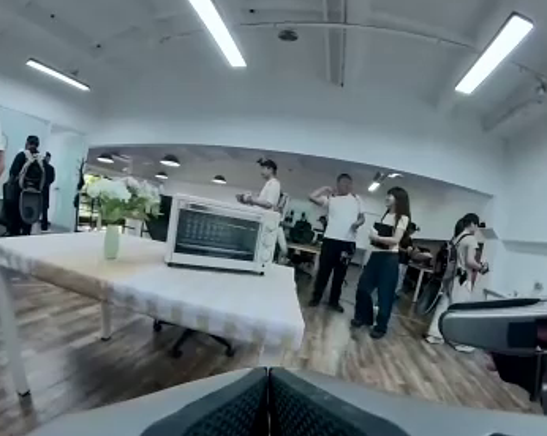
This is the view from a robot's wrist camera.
**Question:** Tell me which of the surface at (128, 386) and the surface at (378, 133) sits nearer to the lens. Tell me briefly.
**Answer:** I'd say the surface at (128, 386).

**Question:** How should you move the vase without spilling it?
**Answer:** Grip it gently and keep it upright.

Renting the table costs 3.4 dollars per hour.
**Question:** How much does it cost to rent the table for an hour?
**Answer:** Renting the table costs 3.4 dollars per hour.

**Question:** Of the surface at (298, 60) and the oven seen at (223, 234), which is a longer way from the camera? Tell me briefly.
**Answer:** Farther: the surface at (298, 60)

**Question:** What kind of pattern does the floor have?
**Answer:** The floor has a wood-grain plank pattern in brownish-grey tones.

**Question:** Which one's nearer, the surface at (310, 59) or the surface at (402, 337)? Tell me briefly.
**Answer:** Should be the surface at (402, 337).

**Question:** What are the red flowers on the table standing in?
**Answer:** The flowers are white, in a pale green vase.

**Question:** camera to the surface at (174, 177) distance pls
A rough figure will do. Tell me briefly.
**Answer:** Looks like 5.4 m.

